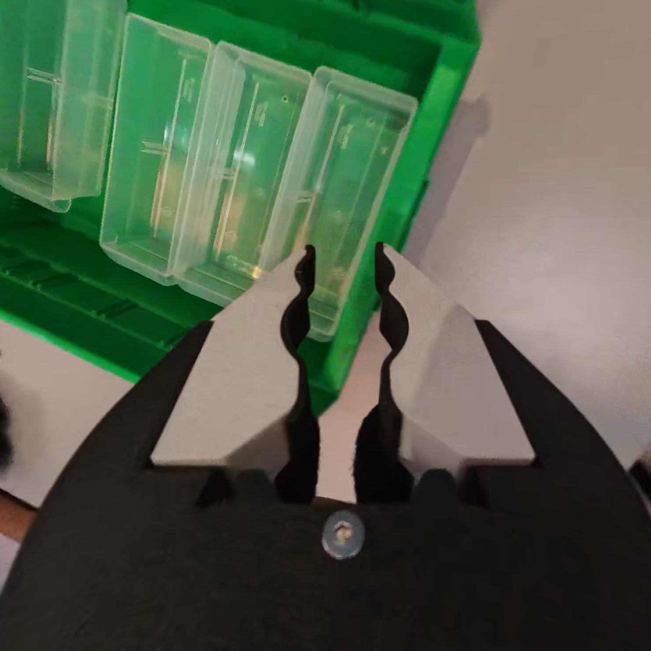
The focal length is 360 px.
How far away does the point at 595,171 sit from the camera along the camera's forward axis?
184 mm

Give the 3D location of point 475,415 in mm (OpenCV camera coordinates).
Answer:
(30, 17, 71)

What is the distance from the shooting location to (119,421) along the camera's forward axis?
0.075 m

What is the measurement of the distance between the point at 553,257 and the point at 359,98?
0.503ft

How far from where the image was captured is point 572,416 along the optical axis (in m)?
0.070

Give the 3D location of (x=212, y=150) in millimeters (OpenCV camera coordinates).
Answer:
(-71, -112, 219)

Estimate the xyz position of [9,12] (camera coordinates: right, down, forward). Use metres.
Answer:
(-0.193, -0.193, 0.211)

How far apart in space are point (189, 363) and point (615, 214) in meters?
0.237

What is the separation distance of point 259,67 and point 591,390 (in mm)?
297

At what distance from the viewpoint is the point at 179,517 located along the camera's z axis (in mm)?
60

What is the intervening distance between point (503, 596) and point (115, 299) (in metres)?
0.255

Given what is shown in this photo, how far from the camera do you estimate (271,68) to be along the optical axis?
199 millimetres

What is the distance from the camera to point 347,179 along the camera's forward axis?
22.4 centimetres

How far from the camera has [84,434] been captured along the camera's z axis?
387 millimetres

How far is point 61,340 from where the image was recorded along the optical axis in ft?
0.662

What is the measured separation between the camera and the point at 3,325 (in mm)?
363

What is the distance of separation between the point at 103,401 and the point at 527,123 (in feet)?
1.356
